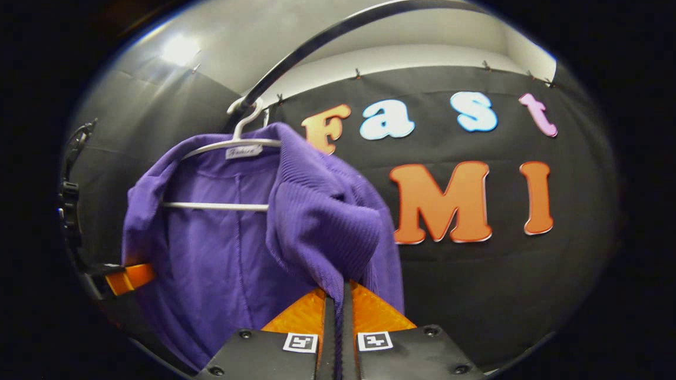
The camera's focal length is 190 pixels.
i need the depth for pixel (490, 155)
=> 56 cm
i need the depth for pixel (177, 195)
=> 22 cm
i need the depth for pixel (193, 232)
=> 22 cm
